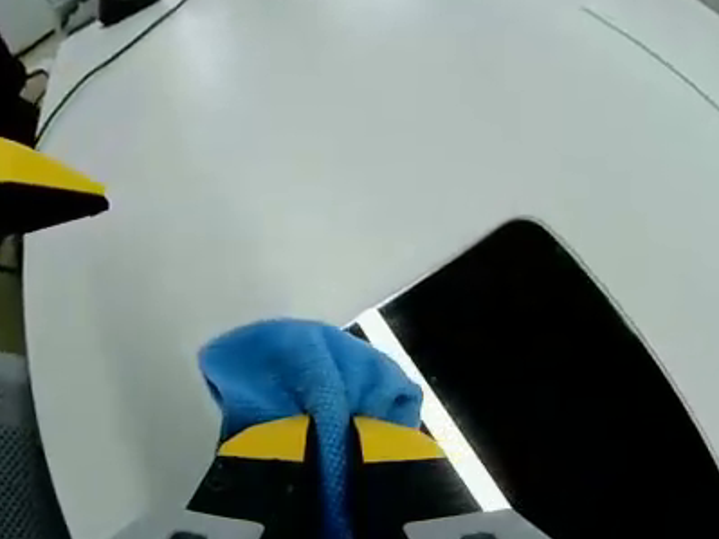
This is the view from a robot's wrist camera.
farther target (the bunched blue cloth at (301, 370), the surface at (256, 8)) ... the surface at (256, 8)
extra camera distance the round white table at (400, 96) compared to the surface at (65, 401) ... 8 cm
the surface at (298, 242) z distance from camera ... 18 cm
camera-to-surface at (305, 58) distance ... 25 cm
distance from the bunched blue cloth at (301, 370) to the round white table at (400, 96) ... 18 cm
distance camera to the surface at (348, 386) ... 12 cm
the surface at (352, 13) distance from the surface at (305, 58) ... 9 cm
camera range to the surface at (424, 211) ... 18 cm
